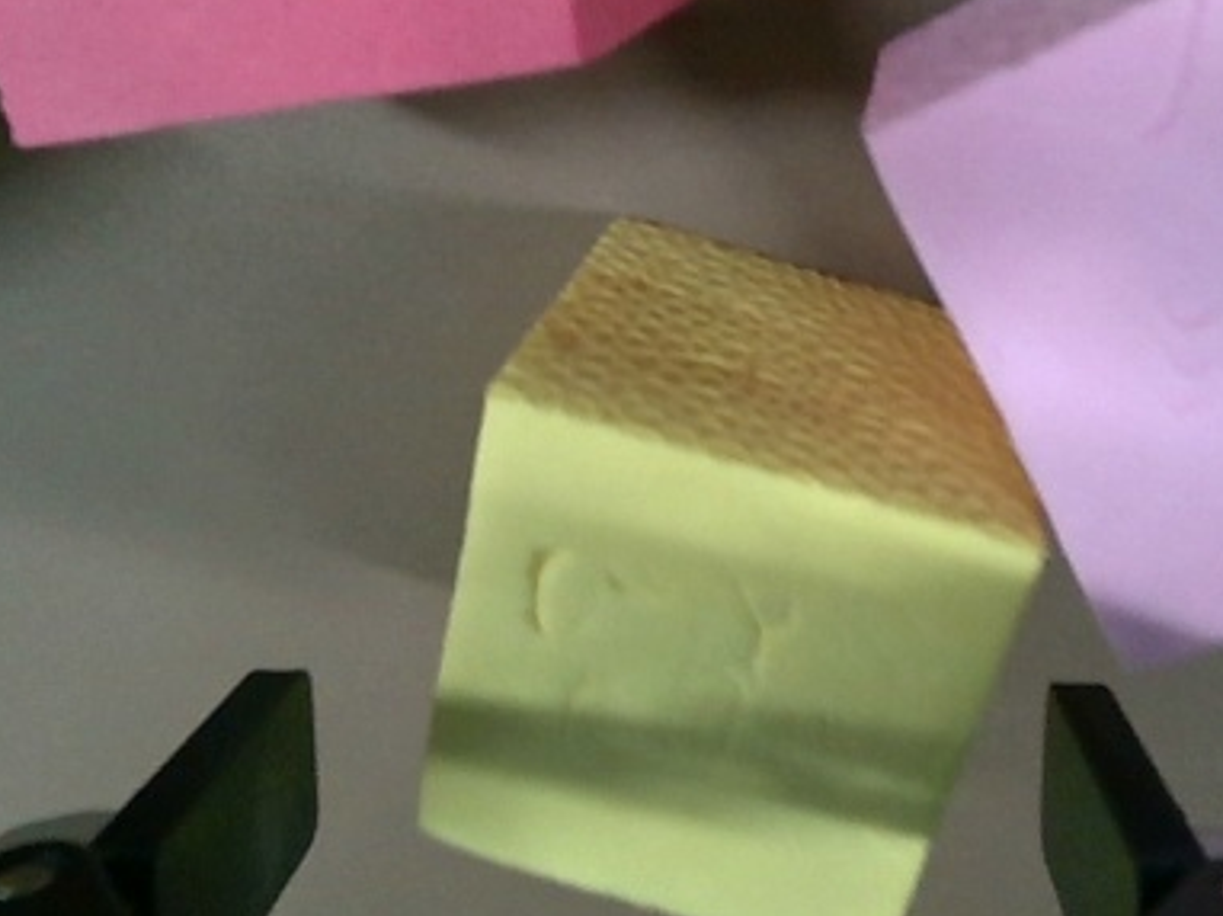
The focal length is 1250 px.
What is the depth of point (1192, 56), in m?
0.106
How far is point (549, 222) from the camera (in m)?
0.183
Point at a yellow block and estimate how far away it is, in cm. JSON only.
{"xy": [760, 549], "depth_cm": 12.8}
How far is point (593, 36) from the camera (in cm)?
11.8
